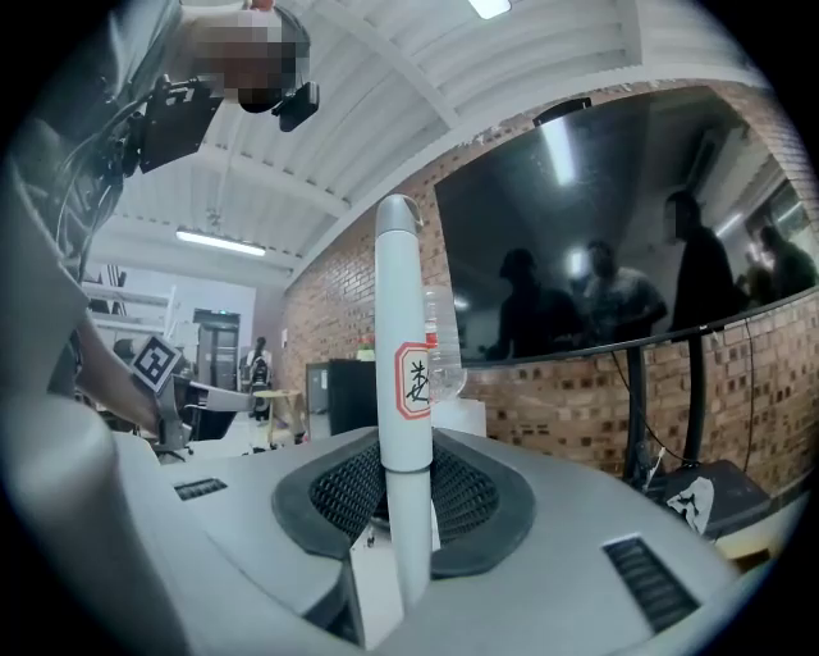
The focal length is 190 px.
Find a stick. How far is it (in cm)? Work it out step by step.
Pixel: (398, 319)
Edge pixels: (378, 403), (429, 401)
Size in the image = √((429 − 378)² + (403 − 401)²) = 51 px
True size ≈ 2.2 cm
Depth = focal length × true size ÷ size in the image = 190 × 2.2 ÷ 51 = 8.2 cm
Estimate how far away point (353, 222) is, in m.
1.921
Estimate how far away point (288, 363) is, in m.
2.845
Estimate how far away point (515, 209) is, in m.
0.477
